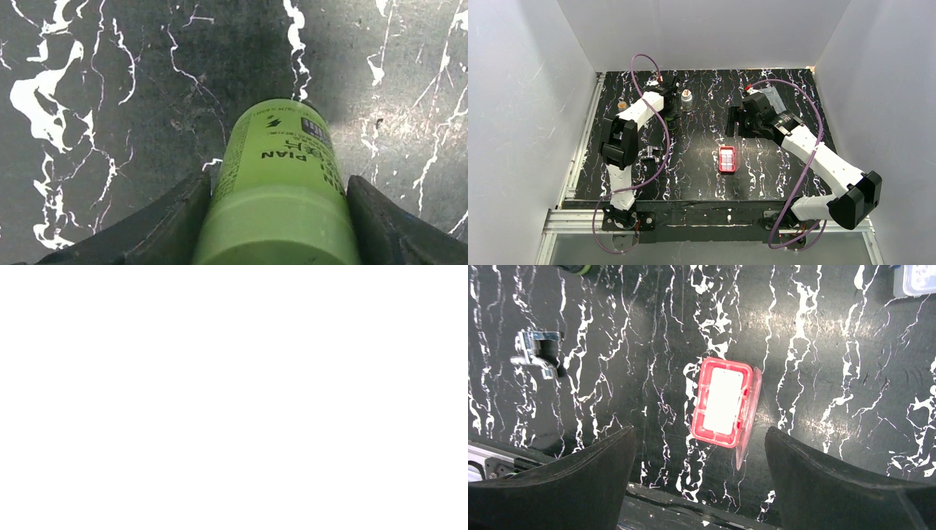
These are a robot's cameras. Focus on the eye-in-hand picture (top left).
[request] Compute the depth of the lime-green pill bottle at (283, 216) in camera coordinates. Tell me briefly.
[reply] Close to 10.1 centimetres.
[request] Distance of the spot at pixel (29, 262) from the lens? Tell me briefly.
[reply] Estimated at 24.9 centimetres.
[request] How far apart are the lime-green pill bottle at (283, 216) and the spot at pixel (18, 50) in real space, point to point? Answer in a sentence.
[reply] I get 16.0 centimetres.
